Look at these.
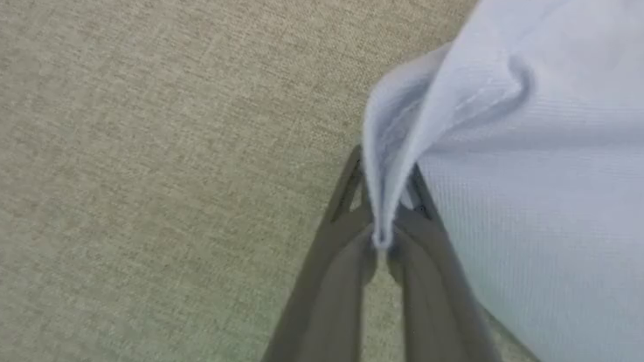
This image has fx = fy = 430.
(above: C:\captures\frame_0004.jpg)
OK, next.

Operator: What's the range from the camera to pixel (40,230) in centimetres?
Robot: 13.0
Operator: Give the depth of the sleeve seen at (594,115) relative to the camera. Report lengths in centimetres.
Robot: 11.3
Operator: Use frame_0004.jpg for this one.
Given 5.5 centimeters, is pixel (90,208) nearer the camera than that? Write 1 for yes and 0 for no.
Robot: 0
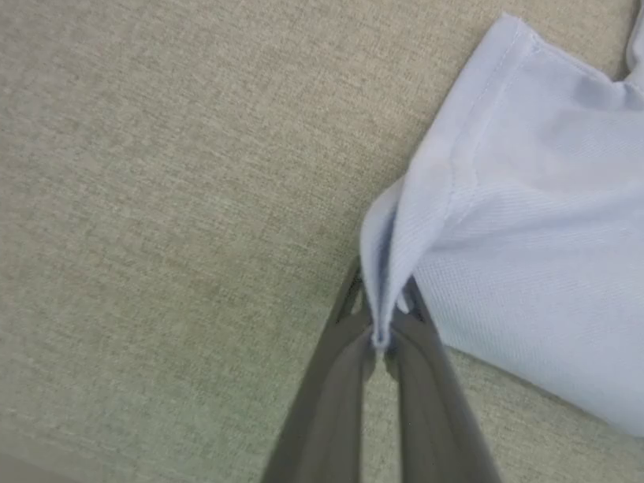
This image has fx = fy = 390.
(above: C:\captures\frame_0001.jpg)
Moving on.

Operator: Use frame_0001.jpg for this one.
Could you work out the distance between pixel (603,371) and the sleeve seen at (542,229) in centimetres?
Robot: 5.5
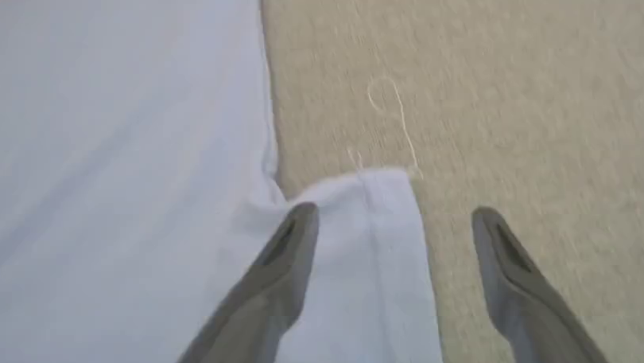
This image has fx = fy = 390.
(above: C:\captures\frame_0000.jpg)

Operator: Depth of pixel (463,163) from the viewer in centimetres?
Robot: 16.5
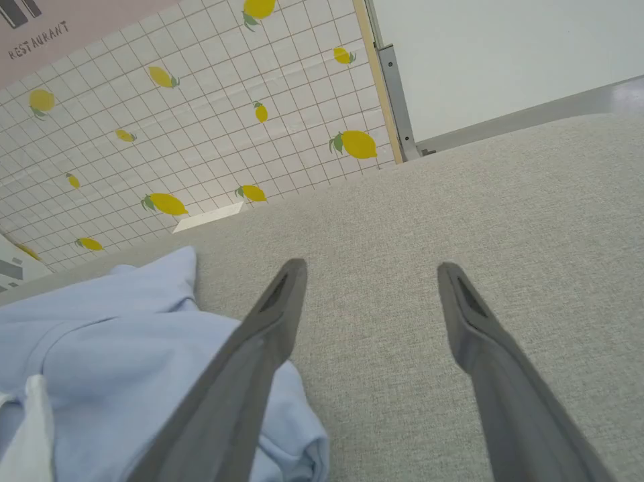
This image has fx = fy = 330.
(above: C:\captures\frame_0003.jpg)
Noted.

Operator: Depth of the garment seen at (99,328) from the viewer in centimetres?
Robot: 23.9
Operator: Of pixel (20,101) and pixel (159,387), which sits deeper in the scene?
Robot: pixel (20,101)
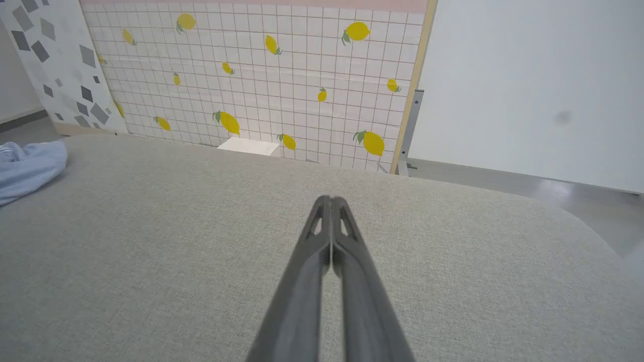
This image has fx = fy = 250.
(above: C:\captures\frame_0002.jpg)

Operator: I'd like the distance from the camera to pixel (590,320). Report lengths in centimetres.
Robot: 23.8
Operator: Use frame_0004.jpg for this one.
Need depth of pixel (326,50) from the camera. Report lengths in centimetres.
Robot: 13.5
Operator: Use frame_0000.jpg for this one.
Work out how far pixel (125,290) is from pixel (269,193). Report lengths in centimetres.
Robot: 8.2
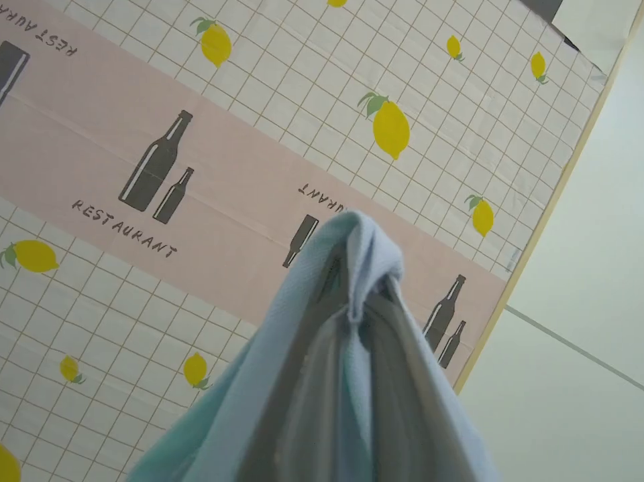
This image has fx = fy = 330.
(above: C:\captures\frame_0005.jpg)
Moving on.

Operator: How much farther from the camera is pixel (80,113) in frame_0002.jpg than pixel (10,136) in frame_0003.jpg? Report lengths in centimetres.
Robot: 26.3
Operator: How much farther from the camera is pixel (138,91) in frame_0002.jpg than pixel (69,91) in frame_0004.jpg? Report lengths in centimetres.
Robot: 90.4
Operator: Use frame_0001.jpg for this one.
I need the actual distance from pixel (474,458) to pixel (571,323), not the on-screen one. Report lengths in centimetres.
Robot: 9.7
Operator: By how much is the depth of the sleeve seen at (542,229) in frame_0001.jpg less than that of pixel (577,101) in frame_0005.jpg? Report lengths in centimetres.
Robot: 52.0
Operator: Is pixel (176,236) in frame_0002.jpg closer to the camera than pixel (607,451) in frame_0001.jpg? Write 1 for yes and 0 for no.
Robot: 0
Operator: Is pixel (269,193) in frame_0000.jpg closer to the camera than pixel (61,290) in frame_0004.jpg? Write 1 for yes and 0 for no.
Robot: 0
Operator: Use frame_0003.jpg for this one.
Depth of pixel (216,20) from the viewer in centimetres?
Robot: 72.8
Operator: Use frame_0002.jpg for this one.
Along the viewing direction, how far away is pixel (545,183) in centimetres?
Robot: 106.2
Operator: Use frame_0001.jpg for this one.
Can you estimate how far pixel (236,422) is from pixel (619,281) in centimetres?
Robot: 14.3
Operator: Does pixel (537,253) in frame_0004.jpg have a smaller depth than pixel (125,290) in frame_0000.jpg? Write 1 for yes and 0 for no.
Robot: 1
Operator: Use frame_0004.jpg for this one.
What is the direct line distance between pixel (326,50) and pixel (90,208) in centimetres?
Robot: 8.4
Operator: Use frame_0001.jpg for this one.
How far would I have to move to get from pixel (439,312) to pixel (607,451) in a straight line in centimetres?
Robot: 8.6
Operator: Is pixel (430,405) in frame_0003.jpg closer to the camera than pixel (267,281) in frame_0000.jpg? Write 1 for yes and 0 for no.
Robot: 0
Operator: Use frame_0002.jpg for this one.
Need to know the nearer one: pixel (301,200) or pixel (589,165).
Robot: pixel (301,200)
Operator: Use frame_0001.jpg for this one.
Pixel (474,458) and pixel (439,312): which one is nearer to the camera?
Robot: pixel (474,458)
